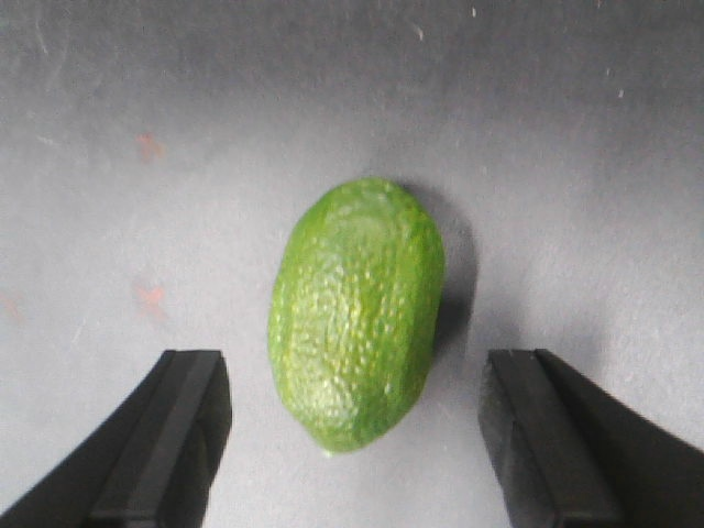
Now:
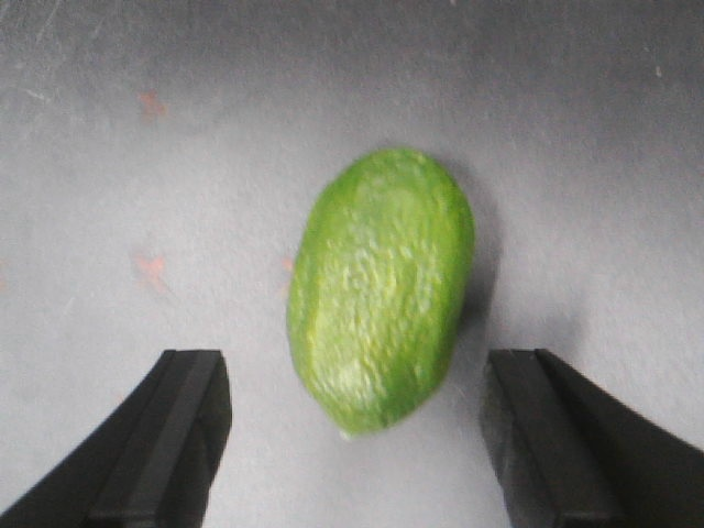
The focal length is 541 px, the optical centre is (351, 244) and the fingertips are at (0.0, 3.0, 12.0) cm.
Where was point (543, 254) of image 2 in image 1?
[520, 272]
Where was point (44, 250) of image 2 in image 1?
[54, 284]
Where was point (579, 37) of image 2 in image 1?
[544, 65]
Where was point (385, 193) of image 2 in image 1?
[351, 220]
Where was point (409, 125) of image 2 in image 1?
[385, 155]
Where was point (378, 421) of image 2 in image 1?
[352, 438]
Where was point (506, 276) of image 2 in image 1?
[483, 293]
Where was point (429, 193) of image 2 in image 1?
[393, 219]
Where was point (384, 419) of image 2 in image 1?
[358, 436]
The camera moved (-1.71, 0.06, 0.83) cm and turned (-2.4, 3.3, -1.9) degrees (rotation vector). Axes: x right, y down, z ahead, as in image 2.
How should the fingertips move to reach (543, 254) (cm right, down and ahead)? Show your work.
In image 1: (520, 272)
Lens distortion: small
Corrected for the turn = (520, 272) rotated by (2.4, -3.3, 1.9) degrees = (486, 254)
Parallax in x = 486 − 543 = -57 px
Pixels from centre = 486 − 351 = 135 px
Depth = (focal length × move right − pixels from centre × move ahead) / parallax = (541 × (-1.71) − 135 × 0.83) / (-57) = (-925.11 − 112.05) / (-57) = -1037.16 / (-57) = 18.2 cm
Right of the camera = (x − centre x) × depth / focal length = (543 − 351) × 18.2 / 541 = 6.5 cm
Down from the camera = (y − centre y) × depth / focal length = (254 − 244) × 18.2 / 541 = 0.3 cm
From the fingertips = (right, down, depth) − fingertips = (6.5, 0.3, 18.2) − (0.0, 3.0, 12.0) = (6.5, -2.7, 6.2) cm
Between the fingers? no
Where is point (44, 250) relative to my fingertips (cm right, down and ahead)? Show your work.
In image 1: (54, 284)
Lens distortion: small
Corrected for the turn = (54, 284) rotated by (2.4, -3.3, 1.9) degrees = (12, 252)
Parallax in x = 12 − 44 = -32 px
Pixels from centre = 12 − 351 = -339 px
Depth = (focal length × move right − pixels from centre × move ahead) / parallax = (541 × (-1.71) − (-339) × 0.83) / (-32) = (-925.11 − (-281.37)) / (-32) = -643.74 / (-32) = 20.1 cm
Right of the camera = (x − centre x) × depth / focal length = (44 − 351) × 20.1 / 541 = -11.4 cm
Down from the camera = (y − centre y) × depth / focal length = (250 − 244) × 20.1 / 541 = 0.2 cm
From the fingertips = (right, down, depth) − fingertips = (-11.4, 0.2, 20.1) − (0.0, 3.0, 12.0) = (-11.4, -2.8, 8.1) cm
Between the fingers? no
